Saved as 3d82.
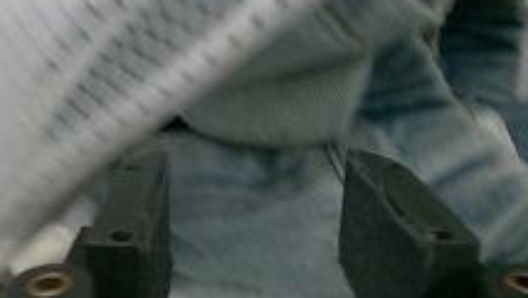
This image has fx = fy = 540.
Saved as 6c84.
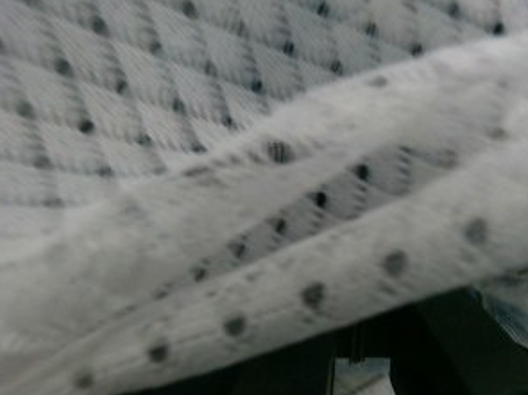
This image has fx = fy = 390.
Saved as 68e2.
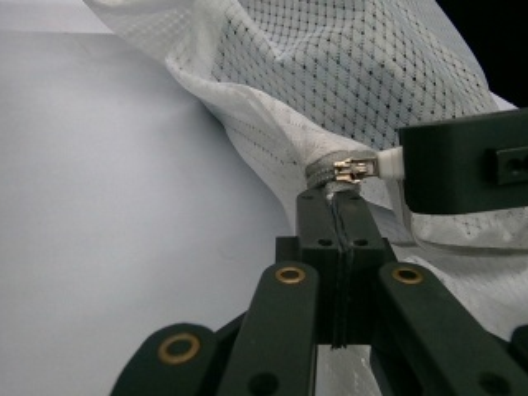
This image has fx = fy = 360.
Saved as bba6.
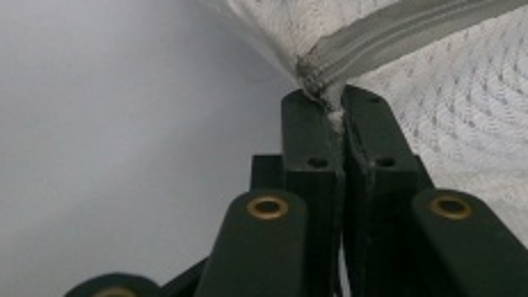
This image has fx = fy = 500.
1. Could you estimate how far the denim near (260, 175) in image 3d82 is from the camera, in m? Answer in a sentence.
Measured from the camera, the denim near (260, 175) in image 3d82 is 0.17 metres away.
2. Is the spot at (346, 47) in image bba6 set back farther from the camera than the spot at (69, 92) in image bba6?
No
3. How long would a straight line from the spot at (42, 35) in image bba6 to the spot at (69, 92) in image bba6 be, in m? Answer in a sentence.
The distance separating the spot at (42, 35) in image bba6 and the spot at (69, 92) in image bba6 is roughly 0.02 metres.
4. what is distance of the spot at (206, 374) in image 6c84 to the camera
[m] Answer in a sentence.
The image puts the spot at (206, 374) in image 6c84 at a depth of 0.06 metres.
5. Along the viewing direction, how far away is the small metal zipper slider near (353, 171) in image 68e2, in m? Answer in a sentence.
The z-distance from the camera to the small metal zipper slider near (353, 171) in image 68e2 is 0.10 metres.
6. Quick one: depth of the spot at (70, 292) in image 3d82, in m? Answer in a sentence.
The spot at (70, 292) in image 3d82 is at a depth of 0.07 metres.
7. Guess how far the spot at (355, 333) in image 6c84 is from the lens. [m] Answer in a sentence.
The spot at (355, 333) in image 6c84 sits 0.08 metres from the camera.
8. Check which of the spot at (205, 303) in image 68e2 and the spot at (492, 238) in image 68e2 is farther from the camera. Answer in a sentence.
Out of the spot at (205, 303) in image 68e2 and the spot at (492, 238) in image 68e2, the one further from the camera is the spot at (492, 238) in image 68e2.
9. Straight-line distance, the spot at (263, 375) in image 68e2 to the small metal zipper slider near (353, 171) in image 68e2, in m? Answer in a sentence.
The 3D distance between the spot at (263, 375) in image 68e2 and the small metal zipper slider near (353, 171) in image 68e2 comes to 0.06 metres.
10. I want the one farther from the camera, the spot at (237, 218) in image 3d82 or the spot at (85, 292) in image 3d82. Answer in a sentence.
Seen from the camera, of the spot at (237, 218) in image 3d82 and the spot at (85, 292) in image 3d82 the further one is the spot at (237, 218) in image 3d82.
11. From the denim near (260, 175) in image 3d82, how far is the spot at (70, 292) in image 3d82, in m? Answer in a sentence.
Measured point to point, the denim near (260, 175) in image 3d82 and the spot at (70, 292) in image 3d82 are 0.11 metres apart.
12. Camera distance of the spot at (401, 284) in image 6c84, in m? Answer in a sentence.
The spot at (401, 284) in image 6c84 appears at a camera distance of 0.07 metres.
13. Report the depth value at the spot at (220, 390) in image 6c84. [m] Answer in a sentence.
The spot at (220, 390) in image 6c84 is at a depth of 0.06 metres.
